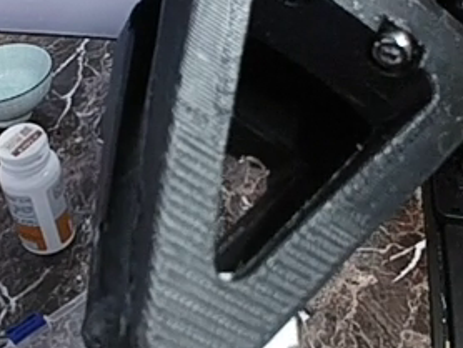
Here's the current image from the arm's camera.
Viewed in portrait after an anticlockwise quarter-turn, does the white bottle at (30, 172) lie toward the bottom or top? bottom
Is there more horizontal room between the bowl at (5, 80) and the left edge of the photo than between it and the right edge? no
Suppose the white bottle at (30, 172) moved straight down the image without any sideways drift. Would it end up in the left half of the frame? yes
